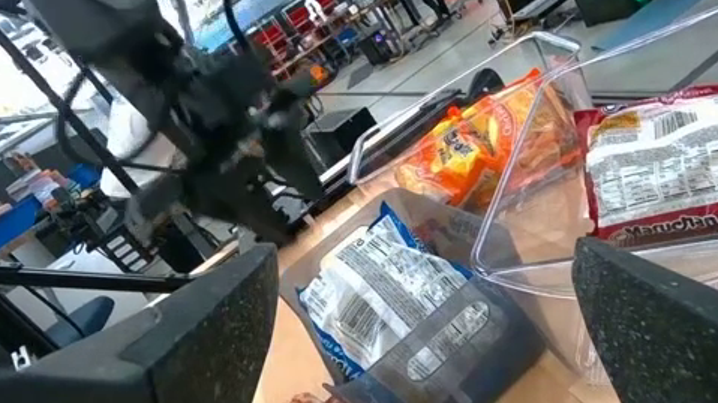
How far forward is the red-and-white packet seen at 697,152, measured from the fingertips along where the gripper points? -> roughly 181 millimeters
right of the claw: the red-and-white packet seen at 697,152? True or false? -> true
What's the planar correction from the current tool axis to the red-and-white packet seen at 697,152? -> right: 179 millimeters, down: 30 millimeters
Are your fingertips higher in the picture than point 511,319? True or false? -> true
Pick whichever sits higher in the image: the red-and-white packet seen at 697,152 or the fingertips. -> the red-and-white packet seen at 697,152
